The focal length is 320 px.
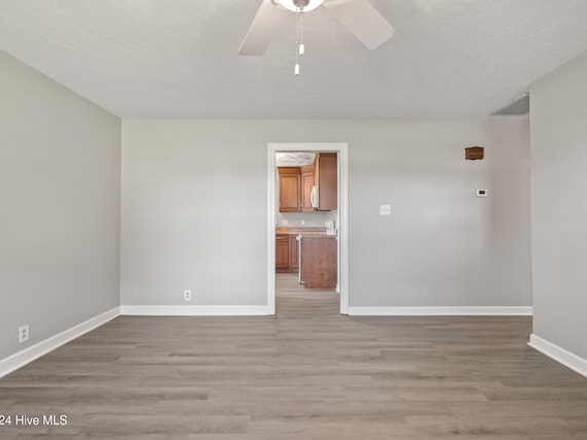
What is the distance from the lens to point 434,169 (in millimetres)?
3905

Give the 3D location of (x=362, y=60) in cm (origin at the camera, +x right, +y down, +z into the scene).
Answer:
(54, -125, 251)

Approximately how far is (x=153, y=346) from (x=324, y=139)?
2873 millimetres

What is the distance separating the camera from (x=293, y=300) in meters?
4.72

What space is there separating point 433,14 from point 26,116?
3087 millimetres

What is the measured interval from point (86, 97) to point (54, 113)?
0.48 metres

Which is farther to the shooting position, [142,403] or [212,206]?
[212,206]

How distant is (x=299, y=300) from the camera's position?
4722mm

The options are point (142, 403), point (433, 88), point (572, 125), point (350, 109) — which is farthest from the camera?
point (350, 109)

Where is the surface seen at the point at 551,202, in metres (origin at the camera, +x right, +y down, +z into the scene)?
(2.18, -0.15, 2.66)

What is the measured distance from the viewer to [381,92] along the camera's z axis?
311 centimetres

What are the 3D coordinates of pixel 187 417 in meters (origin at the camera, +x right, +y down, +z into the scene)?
(-0.61, 1.15, 1.90)

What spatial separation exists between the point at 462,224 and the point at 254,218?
8.33ft

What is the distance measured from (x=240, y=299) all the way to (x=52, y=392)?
79.8 inches

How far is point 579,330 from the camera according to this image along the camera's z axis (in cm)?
240

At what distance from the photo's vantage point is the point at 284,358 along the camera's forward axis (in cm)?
270

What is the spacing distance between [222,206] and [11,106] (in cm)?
206

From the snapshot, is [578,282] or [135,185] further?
[135,185]

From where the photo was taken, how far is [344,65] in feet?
8.54

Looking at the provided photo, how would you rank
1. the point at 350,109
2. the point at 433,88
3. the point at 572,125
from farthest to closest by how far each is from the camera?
the point at 350,109, the point at 433,88, the point at 572,125

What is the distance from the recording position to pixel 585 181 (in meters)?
2.33

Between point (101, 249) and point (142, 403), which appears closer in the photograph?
point (142, 403)

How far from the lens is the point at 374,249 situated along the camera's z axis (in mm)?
3919
